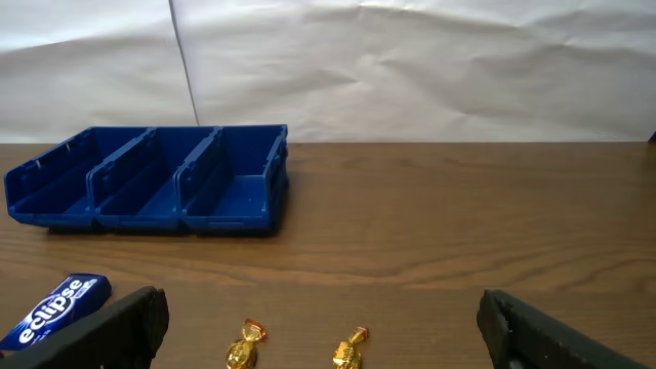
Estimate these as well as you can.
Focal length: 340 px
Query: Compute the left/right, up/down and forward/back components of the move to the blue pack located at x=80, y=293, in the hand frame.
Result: left 8.5 inches, down 5.7 inches and forward 5.3 inches
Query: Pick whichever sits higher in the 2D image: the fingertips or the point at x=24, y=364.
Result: the fingertips
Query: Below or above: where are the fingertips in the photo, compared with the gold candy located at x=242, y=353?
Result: above
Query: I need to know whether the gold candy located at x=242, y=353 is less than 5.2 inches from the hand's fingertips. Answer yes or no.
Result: no
